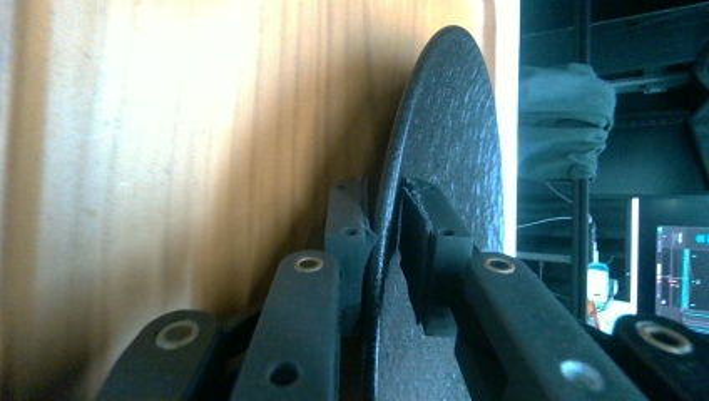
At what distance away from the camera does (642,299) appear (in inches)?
50.14

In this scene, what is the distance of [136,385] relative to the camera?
47 mm

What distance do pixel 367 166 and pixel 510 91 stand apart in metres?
0.29

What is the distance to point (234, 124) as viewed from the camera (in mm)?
86

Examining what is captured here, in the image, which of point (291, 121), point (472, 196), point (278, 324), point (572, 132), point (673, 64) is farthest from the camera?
point (673, 64)

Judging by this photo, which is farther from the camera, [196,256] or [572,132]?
[572,132]

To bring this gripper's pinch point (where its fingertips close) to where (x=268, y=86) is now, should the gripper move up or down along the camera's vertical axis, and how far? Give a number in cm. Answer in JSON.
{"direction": "up", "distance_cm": 3.6}

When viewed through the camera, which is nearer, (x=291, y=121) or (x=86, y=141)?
(x=86, y=141)

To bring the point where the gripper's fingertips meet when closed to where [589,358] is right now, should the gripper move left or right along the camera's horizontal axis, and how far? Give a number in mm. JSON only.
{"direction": "right", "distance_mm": 23}

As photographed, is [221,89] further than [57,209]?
Yes

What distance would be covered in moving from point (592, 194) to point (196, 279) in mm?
1548

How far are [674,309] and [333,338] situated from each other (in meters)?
1.65

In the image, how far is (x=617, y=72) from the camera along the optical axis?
1269mm

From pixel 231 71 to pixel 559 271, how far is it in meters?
1.72

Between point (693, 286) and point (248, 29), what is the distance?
65.16 inches

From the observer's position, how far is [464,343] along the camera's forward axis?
2.80 inches

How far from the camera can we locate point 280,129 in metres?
0.10

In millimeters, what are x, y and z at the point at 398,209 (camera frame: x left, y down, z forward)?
(-12, 3, 98)

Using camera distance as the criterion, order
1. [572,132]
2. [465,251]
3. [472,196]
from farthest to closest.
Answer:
[572,132] > [472,196] > [465,251]

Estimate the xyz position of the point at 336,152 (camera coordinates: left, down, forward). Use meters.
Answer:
(0.006, -0.016, 0.120)

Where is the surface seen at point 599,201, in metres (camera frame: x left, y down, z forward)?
(-1.095, 0.004, 1.608)

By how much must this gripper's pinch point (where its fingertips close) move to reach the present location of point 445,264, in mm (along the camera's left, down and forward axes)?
(-11, 7, -35)

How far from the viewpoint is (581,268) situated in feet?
3.41

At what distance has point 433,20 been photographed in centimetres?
19.4

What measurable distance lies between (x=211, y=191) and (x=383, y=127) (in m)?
0.08

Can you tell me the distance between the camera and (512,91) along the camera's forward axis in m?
0.37

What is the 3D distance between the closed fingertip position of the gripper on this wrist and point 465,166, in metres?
0.11
